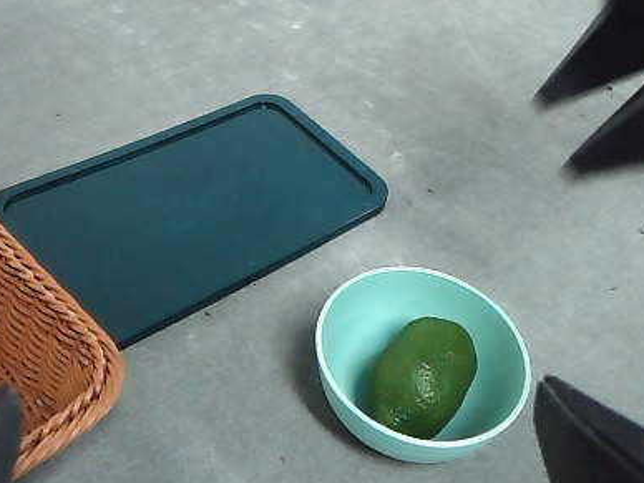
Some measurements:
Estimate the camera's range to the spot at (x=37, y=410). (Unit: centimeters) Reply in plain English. Depth: 40.8 cm.
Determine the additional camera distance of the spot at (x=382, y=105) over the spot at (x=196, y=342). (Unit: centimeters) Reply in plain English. Roughly 19.6 cm farther from the camera.
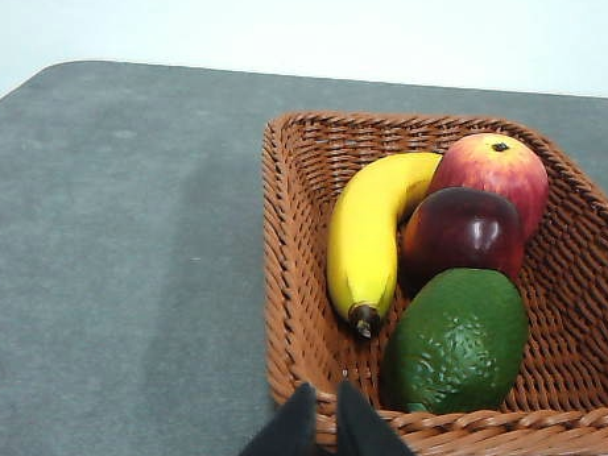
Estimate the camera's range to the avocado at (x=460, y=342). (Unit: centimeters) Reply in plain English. Depth: 22.6 cm.
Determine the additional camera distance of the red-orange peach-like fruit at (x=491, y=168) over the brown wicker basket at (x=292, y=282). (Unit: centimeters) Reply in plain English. Roughly 8.8 cm farther from the camera.
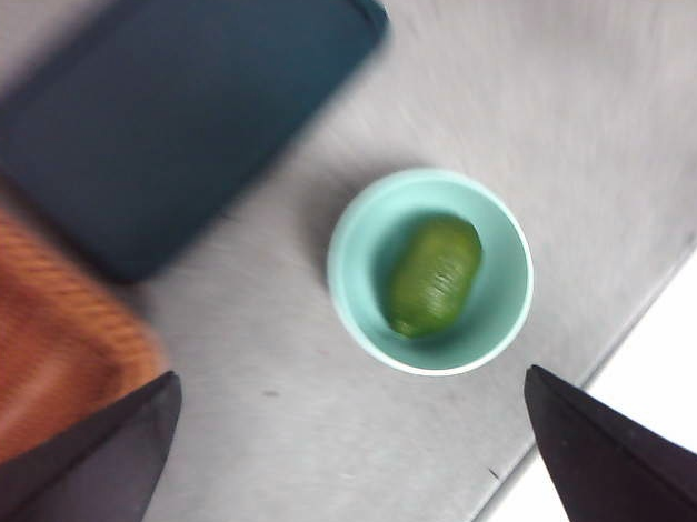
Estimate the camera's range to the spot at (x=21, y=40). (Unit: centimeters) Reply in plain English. Depth: 35.5 cm.
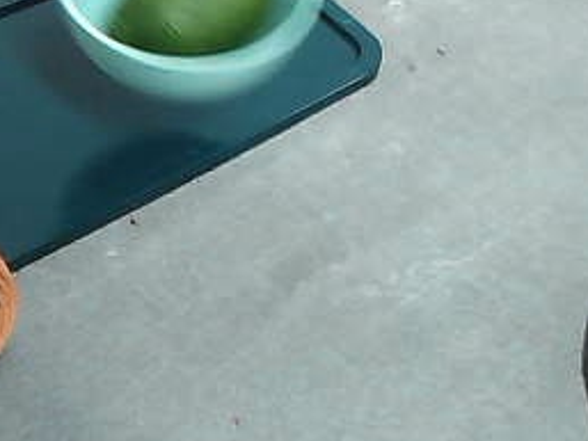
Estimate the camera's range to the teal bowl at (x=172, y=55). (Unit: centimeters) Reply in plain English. Depth: 48.8 cm.
